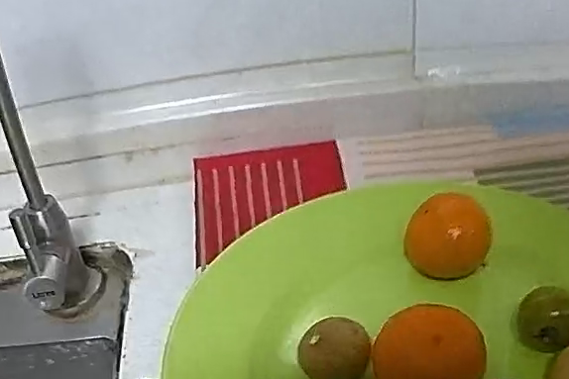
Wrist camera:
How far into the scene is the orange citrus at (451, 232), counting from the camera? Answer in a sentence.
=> The orange citrus at (451, 232) sits about 0.266 meters away.
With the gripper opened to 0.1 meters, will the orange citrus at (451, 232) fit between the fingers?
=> yep
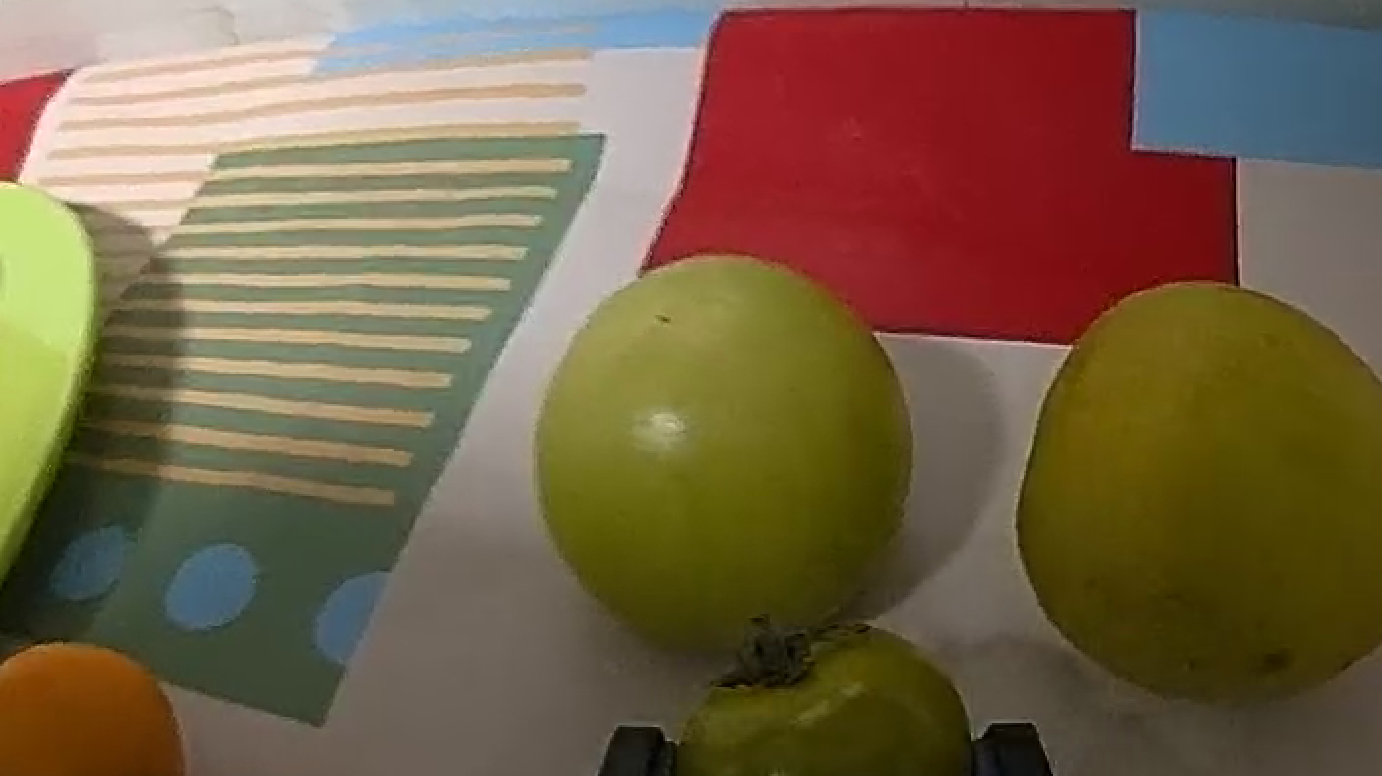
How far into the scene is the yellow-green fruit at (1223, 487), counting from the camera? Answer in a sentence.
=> The yellow-green fruit at (1223, 487) sits about 0.118 meters away.
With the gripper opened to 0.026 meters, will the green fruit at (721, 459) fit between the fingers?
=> nope
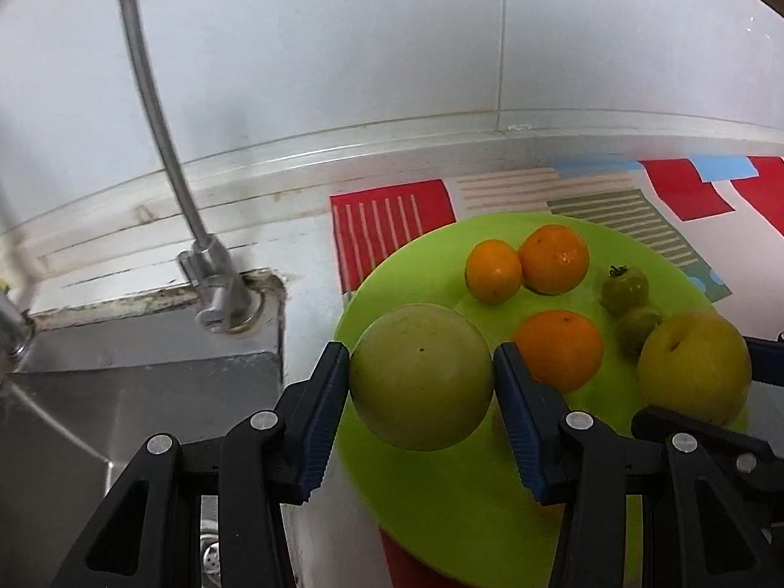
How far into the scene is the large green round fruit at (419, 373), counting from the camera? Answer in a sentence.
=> The large green round fruit at (419, 373) sits about 0.099 meters away.
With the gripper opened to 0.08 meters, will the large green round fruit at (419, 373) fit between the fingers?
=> yep
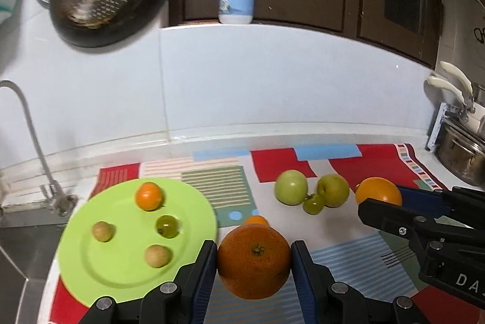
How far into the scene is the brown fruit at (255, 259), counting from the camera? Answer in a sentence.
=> The brown fruit at (255, 259) sits about 0.102 meters away.
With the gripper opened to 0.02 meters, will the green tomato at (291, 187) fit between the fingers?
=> nope
